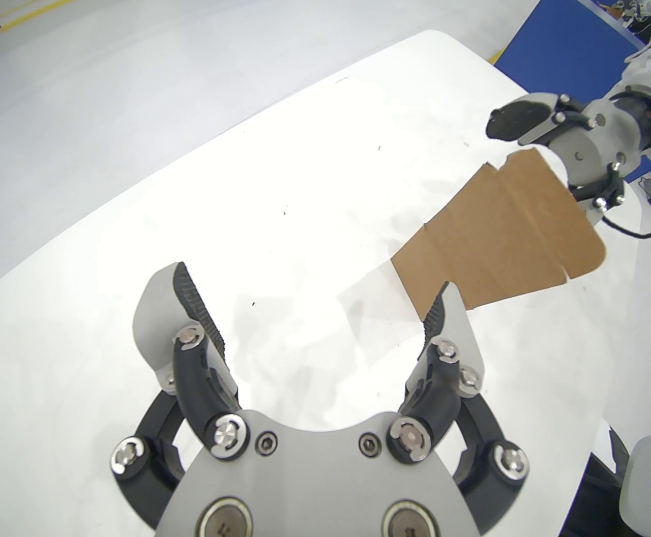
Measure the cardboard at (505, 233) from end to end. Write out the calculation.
True size ~ 16.2 cm
Edges: (403, 285), (574, 199)
Size in pixels = sqrt((574 - 403)**2 + (285 - 199)**2) = 191 px
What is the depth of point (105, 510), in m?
0.168
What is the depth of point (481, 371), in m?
0.081
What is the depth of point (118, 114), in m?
1.106
